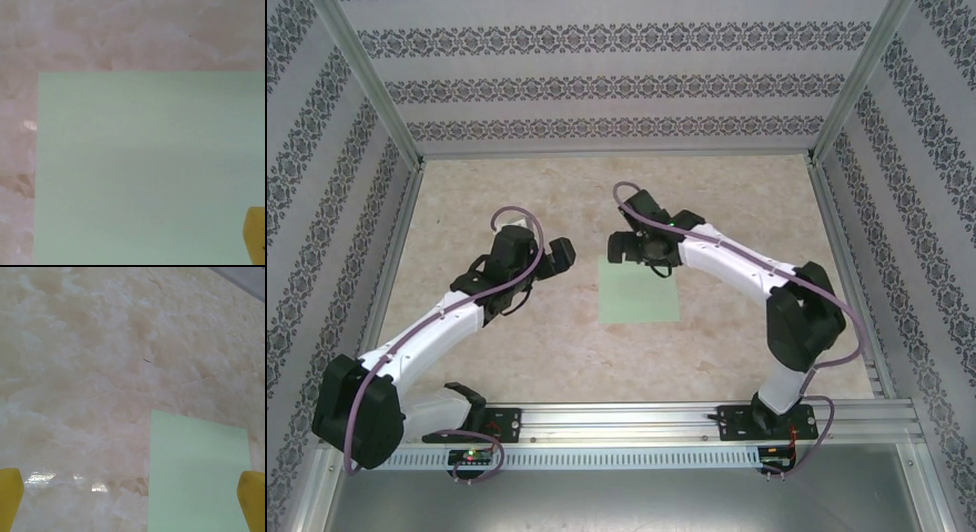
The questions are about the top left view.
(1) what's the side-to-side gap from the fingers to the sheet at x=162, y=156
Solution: 1.4 in to the right
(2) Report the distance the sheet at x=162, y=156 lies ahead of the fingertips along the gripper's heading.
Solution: 3.9 in
